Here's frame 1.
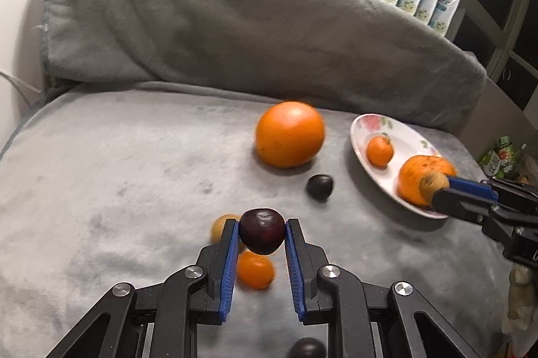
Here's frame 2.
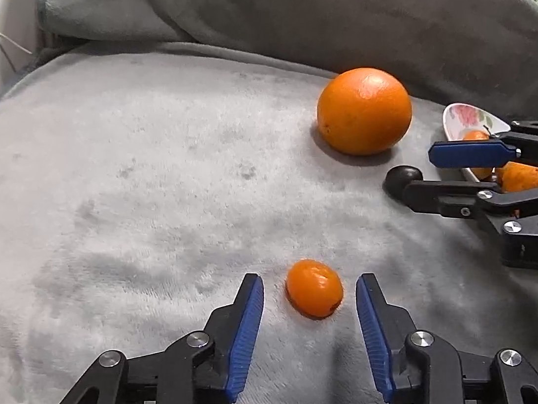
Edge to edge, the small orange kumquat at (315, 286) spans 3 cm.
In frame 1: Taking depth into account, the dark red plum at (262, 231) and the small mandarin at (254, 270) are 6 cm apart.
